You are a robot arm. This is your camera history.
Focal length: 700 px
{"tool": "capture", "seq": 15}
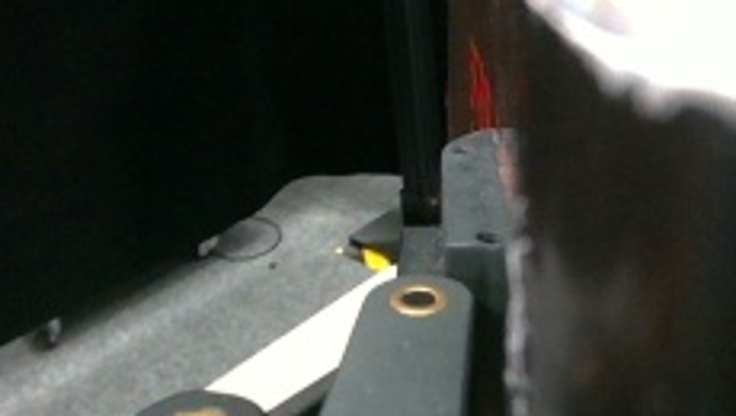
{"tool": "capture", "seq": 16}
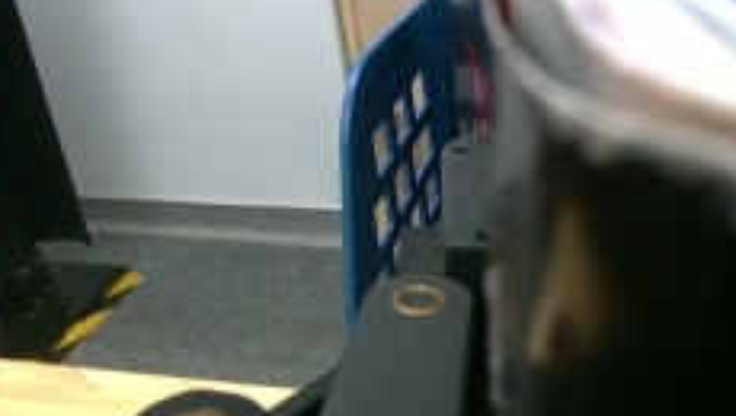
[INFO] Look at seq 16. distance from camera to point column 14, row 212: 1.56 m
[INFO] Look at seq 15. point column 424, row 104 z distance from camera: 1.62 m
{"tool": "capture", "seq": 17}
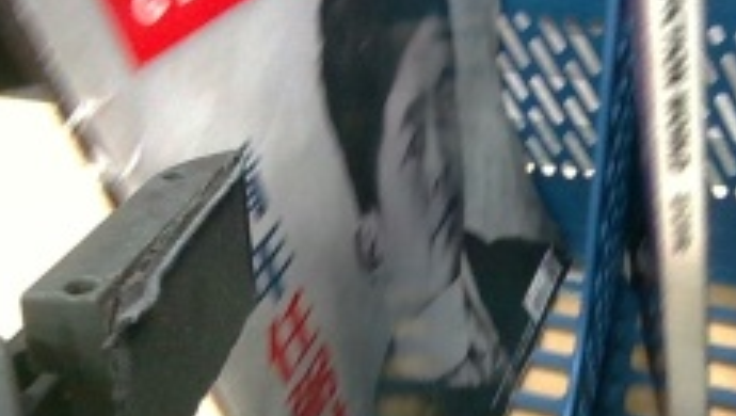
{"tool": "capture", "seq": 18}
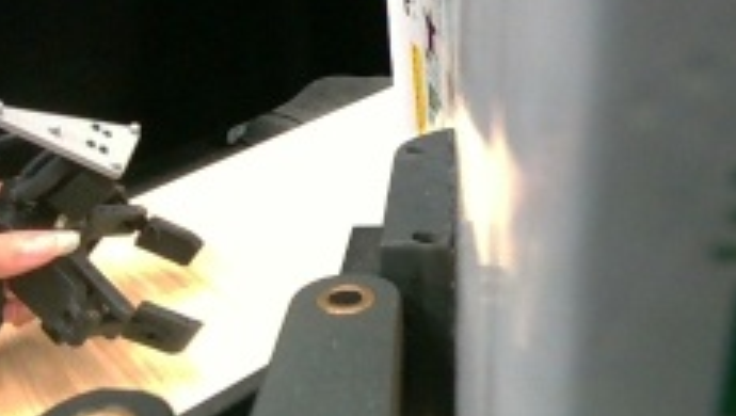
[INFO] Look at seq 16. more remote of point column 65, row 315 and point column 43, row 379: Point column 65, row 315
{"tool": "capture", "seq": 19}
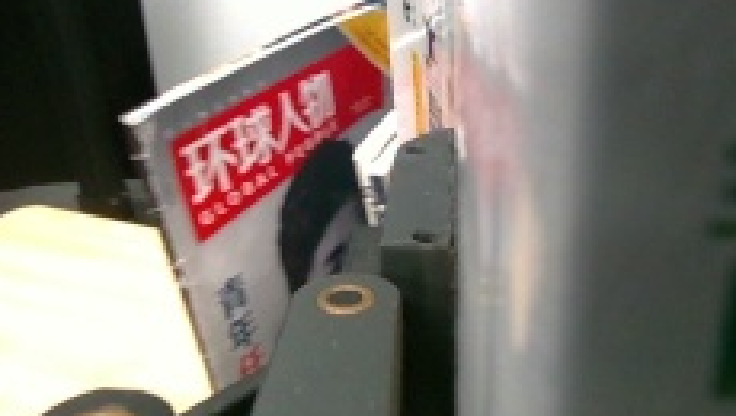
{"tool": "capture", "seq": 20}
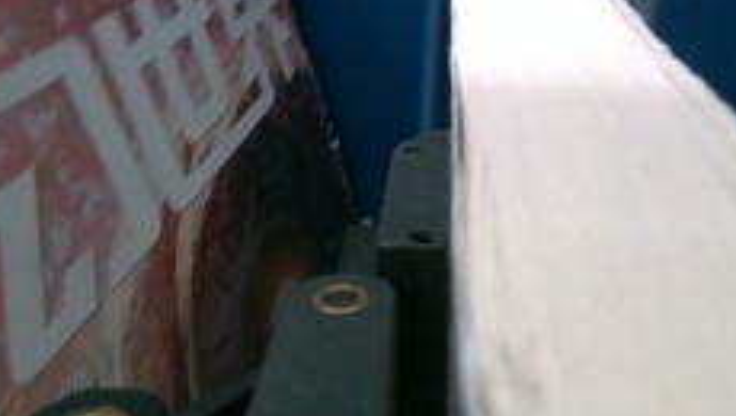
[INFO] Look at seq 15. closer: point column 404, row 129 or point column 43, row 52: Point column 43, row 52
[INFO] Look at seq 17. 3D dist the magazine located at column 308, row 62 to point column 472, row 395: 0.17 m
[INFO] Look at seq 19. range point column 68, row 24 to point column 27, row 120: 0.33 m
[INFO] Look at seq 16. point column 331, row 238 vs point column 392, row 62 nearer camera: Point column 392, row 62
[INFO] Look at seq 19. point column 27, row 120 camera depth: 1.84 m
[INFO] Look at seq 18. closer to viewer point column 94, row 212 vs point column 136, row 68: Point column 94, row 212
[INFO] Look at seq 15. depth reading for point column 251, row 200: 1.75 m
